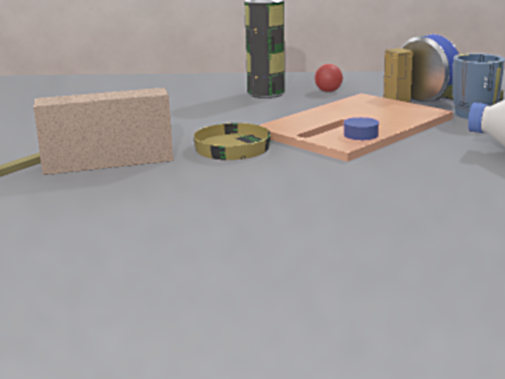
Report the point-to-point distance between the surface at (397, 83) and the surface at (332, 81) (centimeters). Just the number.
9.8
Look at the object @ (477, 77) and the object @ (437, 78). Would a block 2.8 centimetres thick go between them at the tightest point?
no
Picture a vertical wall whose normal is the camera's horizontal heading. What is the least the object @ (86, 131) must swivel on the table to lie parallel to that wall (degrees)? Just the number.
14
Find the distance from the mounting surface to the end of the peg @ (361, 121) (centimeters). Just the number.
1.5
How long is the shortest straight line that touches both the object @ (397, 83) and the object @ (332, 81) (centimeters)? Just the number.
6.8
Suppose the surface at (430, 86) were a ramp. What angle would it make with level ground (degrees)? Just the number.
89
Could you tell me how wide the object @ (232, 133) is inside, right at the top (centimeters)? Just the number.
8.0
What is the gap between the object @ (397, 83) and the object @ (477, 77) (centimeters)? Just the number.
5.9
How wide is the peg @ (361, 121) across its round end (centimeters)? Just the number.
3.7
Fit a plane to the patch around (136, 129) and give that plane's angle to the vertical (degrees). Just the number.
0
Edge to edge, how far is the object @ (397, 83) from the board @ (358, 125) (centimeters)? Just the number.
0.6
